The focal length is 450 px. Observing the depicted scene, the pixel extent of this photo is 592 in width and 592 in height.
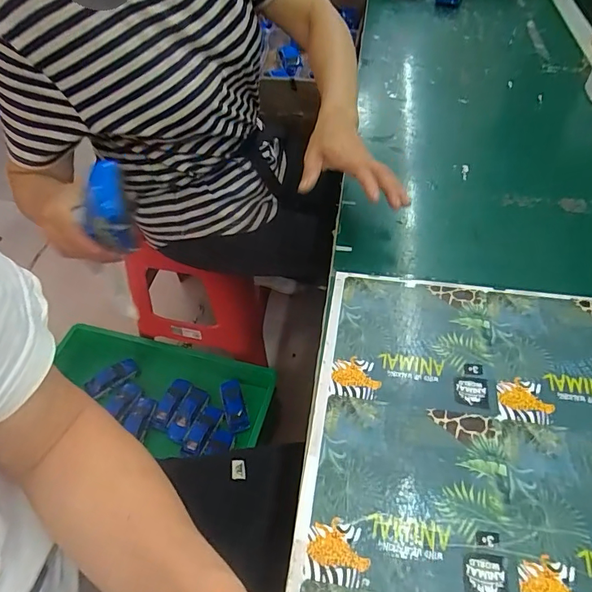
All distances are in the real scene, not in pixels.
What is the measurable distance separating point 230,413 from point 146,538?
2.606 ft

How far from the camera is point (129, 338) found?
115.4 cm

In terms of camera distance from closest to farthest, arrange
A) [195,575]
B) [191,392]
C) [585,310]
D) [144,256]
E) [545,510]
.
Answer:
[195,575] → [545,510] → [585,310] → [144,256] → [191,392]

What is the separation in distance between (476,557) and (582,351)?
0.213 metres

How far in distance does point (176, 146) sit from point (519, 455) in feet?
1.935

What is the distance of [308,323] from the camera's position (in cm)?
126.6

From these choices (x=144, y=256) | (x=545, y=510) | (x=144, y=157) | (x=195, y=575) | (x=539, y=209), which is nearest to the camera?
(x=195, y=575)

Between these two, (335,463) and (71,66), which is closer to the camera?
(335,463)

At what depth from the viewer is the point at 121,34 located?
0.556 m

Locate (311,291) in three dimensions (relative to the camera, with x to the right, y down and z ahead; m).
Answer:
(0.043, -0.012, 1.225)

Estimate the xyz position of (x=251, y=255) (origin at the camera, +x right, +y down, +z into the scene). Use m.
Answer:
(-0.081, -0.074, 0.806)

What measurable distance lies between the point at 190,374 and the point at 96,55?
826 mm

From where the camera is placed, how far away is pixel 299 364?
4.228 ft

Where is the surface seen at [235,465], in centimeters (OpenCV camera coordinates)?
(-6.9, 19.5, 51.3)

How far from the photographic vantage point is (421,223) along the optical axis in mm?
541

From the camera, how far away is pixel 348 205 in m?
0.571

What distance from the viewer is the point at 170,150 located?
0.670 metres

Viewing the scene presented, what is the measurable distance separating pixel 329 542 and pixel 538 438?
188 millimetres

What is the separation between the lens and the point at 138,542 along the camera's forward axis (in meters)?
0.288

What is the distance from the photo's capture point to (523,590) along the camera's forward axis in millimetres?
300

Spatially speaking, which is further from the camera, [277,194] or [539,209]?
[277,194]

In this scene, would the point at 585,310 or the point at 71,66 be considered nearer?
the point at 585,310

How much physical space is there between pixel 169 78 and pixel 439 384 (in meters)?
0.528
